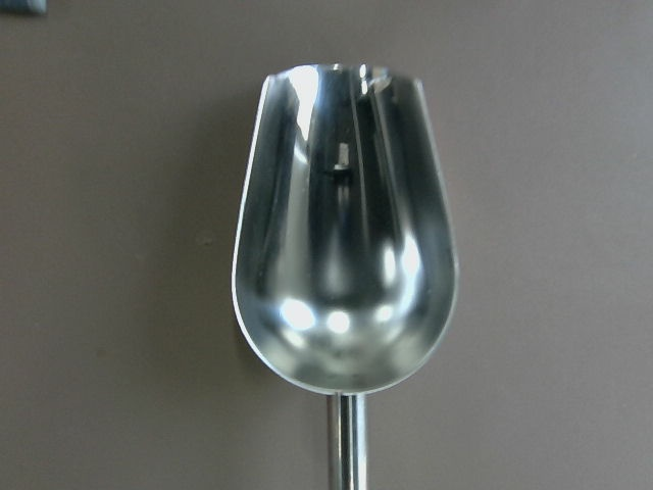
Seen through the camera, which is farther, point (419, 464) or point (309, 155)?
point (419, 464)

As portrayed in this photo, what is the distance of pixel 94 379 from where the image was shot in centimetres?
23.7

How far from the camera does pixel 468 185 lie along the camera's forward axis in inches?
9.40

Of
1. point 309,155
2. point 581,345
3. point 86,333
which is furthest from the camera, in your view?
point 581,345

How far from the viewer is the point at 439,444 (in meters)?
0.256

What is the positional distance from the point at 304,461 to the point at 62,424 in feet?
0.411

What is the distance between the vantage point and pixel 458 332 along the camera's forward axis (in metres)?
0.249

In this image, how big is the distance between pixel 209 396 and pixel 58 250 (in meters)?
0.104

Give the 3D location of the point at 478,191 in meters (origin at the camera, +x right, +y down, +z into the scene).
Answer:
(0.076, -0.026, 0.240)

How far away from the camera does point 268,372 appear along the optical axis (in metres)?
0.244

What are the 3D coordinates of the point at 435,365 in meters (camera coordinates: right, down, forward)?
(0.057, 0.065, 0.250)

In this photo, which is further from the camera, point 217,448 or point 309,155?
point 217,448

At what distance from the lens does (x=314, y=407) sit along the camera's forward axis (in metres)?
0.248

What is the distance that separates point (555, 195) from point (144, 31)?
0.710ft

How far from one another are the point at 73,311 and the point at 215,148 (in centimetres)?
10.7

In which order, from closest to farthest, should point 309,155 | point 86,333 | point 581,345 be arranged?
point 309,155 → point 86,333 → point 581,345

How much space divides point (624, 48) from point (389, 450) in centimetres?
24.0

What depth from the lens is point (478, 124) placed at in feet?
0.771

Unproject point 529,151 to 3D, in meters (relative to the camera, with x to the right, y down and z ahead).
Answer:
(0.102, -0.047, 0.239)

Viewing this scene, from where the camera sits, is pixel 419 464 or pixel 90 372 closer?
pixel 90 372

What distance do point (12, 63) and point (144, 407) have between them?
0.176 m

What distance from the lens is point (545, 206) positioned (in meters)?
0.243

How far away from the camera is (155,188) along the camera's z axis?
22.7cm
